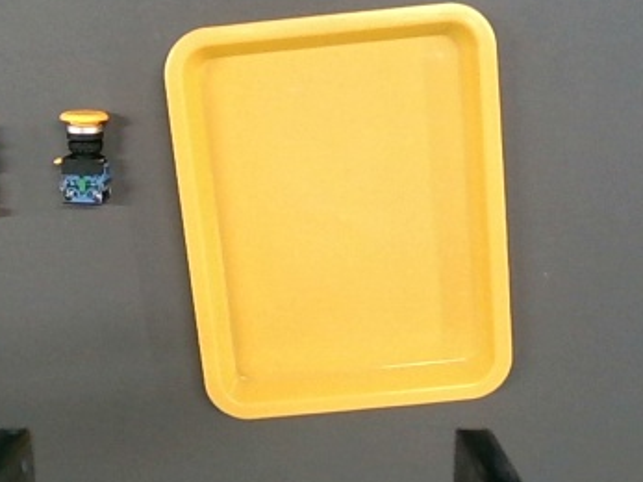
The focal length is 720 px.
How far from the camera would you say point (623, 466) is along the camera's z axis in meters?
0.686

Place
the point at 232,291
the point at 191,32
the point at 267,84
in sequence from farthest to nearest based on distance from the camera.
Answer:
1. the point at 232,291
2. the point at 267,84
3. the point at 191,32

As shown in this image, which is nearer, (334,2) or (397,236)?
(334,2)

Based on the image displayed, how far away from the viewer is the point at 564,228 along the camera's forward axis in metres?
0.634

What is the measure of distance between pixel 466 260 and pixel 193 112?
10.47 inches

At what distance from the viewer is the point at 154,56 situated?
0.590 metres

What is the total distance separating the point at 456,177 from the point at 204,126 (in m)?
0.218

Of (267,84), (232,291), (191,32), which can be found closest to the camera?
(191,32)

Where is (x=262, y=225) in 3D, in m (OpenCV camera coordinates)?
(-0.052, -0.014, 0.621)

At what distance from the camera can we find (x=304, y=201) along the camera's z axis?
617mm

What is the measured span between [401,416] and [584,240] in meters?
0.226

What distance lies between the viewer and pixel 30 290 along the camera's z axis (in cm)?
63.3

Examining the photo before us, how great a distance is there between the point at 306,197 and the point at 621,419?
35.3cm

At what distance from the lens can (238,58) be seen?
0.588 metres

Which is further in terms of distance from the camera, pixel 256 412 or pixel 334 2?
pixel 256 412

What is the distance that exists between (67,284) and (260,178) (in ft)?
0.652

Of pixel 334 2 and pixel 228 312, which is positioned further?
pixel 228 312

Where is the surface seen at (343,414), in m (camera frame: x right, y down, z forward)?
(0.019, 0.158, 0.667)

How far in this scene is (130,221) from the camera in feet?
2.038

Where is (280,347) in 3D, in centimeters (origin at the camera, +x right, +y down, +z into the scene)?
(-3.7, 9.5, 64.7)

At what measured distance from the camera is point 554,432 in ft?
2.220

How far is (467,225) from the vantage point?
62.7cm

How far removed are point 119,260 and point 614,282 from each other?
436 millimetres
